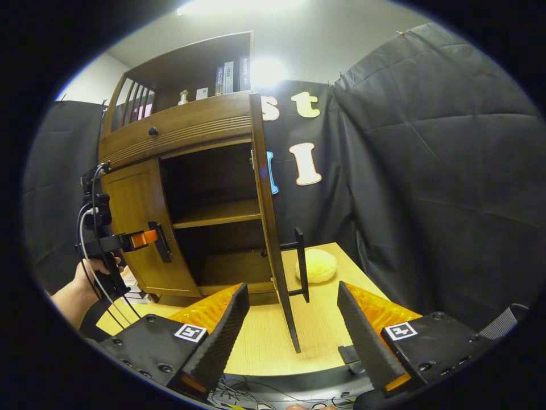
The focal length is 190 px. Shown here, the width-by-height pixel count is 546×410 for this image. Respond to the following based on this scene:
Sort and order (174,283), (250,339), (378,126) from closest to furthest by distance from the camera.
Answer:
(250,339) → (174,283) → (378,126)

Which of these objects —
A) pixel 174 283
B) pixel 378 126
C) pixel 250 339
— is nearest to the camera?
pixel 250 339

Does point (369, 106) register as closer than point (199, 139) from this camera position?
No

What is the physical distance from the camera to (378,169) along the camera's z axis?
0.664 meters

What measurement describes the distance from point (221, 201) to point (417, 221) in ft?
2.357

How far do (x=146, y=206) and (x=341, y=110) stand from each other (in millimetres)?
994

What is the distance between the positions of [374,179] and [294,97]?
0.605 meters

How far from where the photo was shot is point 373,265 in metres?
0.686

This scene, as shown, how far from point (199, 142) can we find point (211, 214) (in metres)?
0.210

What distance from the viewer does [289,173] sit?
75.5 cm

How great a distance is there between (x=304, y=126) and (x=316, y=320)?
0.835 meters

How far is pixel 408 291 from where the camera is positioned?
496mm

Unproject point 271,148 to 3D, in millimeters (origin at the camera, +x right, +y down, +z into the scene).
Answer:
(-12, -272, 736)

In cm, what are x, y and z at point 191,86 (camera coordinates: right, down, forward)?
(-34.3, -53.5, 52.4)

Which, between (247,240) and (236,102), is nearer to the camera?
(236,102)

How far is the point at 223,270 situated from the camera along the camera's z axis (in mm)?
568

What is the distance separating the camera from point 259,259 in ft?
2.062

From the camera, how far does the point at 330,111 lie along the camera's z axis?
81.6 cm

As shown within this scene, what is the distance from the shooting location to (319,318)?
273mm

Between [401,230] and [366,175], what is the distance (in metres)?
0.317

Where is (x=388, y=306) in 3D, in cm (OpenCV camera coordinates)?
(7.0, 7.2, 7.9)

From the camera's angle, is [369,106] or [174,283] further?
[369,106]

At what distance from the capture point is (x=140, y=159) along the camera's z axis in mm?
348
